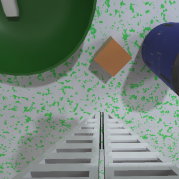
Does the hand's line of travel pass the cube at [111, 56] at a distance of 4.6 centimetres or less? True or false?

True

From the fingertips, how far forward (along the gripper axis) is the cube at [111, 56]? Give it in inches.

Approximately 4.2 inches

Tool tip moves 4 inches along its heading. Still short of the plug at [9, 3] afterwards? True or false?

True

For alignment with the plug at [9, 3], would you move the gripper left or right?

Left

